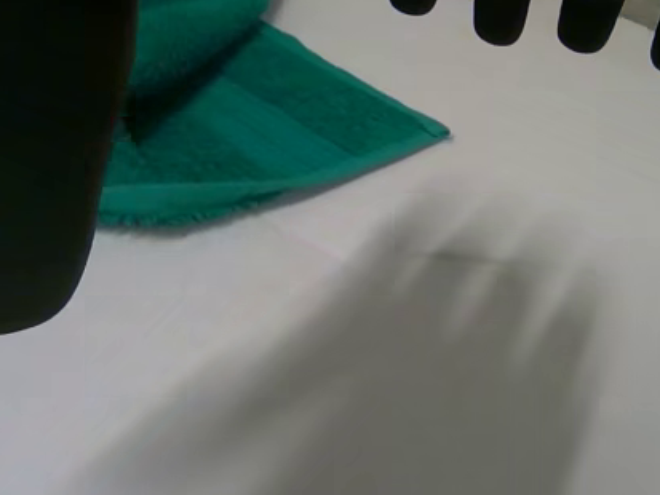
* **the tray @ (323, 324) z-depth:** Not visible.
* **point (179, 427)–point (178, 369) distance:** 0.019 metres.
